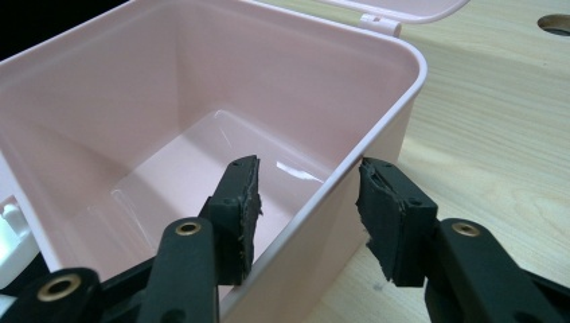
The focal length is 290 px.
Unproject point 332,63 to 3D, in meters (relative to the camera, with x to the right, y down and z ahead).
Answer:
(0.030, -0.060, 0.180)

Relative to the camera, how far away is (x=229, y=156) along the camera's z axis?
27.2cm

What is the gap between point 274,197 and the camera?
0.786 feet

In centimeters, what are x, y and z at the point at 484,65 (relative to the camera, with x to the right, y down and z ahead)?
(21.2, -10.1, 30.7)

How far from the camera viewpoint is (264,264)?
0.241ft

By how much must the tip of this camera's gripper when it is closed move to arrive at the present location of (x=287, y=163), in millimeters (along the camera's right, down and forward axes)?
(-7, -4, 146)

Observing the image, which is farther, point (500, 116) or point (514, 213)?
point (500, 116)

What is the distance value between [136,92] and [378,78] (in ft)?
0.641

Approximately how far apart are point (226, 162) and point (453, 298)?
22.7 centimetres

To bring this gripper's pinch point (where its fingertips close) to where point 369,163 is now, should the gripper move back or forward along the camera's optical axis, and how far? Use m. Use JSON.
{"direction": "back", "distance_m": 0.021}

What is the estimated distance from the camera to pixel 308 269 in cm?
11.4

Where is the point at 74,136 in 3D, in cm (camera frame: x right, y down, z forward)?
(-16.0, -1.9, 22.2)

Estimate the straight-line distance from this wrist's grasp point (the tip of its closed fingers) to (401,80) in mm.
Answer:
78

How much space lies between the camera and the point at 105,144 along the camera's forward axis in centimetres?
24.4

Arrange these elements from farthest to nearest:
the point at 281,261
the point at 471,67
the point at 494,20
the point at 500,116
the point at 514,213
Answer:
1. the point at 494,20
2. the point at 471,67
3. the point at 500,116
4. the point at 514,213
5. the point at 281,261

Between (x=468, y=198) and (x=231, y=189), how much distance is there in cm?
20.8

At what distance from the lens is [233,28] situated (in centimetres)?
22.0

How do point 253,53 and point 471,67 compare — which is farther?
point 471,67

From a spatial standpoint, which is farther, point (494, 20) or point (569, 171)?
point (494, 20)

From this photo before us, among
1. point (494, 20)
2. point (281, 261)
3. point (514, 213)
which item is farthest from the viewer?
point (494, 20)

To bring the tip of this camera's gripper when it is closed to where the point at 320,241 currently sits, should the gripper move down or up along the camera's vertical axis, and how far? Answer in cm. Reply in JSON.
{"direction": "down", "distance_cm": 2.2}

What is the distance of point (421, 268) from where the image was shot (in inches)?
2.84

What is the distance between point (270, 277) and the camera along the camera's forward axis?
8.0 centimetres

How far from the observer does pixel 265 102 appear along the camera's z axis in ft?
0.842

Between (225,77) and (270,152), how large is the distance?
0.083m

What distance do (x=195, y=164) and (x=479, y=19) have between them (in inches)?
15.03

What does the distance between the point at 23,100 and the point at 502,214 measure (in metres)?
0.335
